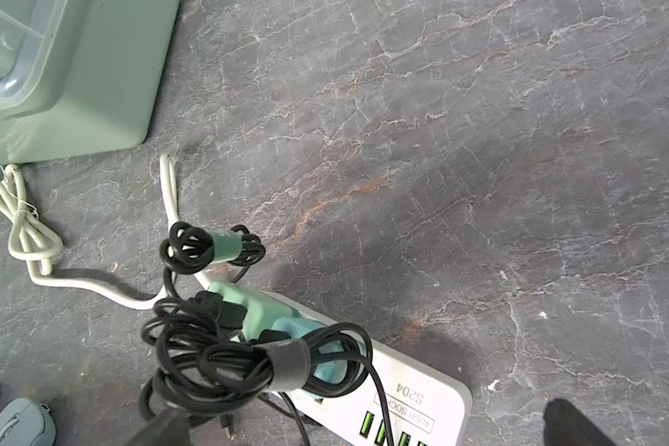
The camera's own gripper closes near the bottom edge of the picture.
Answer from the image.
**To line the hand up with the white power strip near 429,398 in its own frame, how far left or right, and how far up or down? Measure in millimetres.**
Go 35 mm right and 83 mm down.

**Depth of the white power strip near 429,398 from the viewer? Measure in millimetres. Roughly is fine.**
About 205 mm from the camera.

